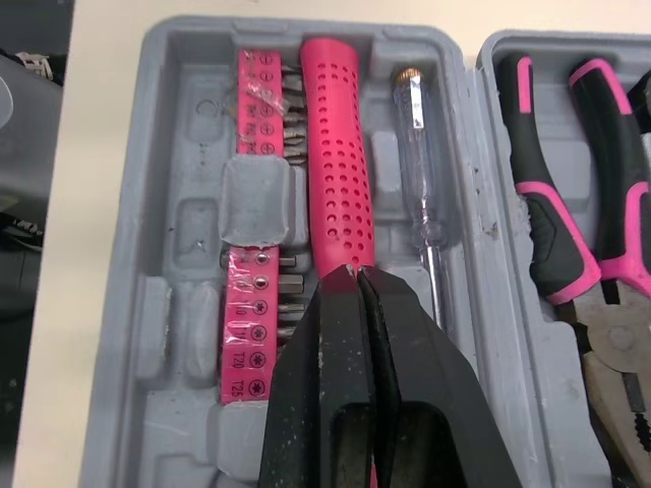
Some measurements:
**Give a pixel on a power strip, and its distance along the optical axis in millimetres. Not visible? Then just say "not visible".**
not visible

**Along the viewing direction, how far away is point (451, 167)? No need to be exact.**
approximately 139 mm

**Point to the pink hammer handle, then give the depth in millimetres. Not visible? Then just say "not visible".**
(341, 173), 134 mm

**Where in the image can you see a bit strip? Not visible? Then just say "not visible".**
(255, 122)

